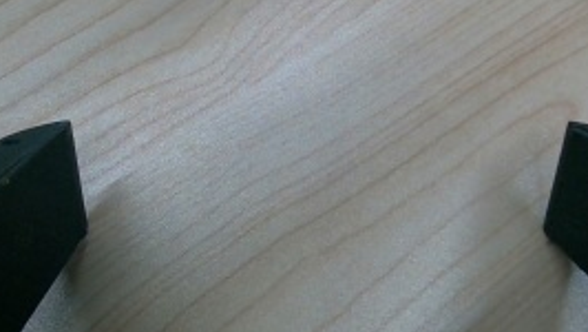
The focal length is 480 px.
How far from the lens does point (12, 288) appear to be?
68 millimetres

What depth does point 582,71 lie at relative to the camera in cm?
12.3

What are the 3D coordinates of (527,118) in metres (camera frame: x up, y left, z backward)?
(0.012, -0.056, -0.117)

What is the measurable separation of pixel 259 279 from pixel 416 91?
59mm

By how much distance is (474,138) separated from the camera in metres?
0.12

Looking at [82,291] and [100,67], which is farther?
[100,67]

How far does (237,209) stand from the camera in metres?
0.11

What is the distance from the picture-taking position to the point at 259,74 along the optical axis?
119 mm

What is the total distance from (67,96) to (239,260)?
59 millimetres

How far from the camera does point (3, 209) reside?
0.214 feet

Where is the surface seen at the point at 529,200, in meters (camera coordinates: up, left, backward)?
(-0.008, -0.052, -0.109)

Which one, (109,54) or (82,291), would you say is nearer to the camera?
(82,291)

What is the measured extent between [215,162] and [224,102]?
16mm

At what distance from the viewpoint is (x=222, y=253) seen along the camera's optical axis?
0.10 m

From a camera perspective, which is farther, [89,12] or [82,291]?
[89,12]

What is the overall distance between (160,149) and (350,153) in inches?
1.74

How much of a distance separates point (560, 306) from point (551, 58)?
6.2cm

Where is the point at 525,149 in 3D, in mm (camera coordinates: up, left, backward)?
(4, -54, -114)

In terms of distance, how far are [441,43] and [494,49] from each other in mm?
14

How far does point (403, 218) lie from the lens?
107 mm

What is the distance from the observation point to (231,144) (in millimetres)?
111
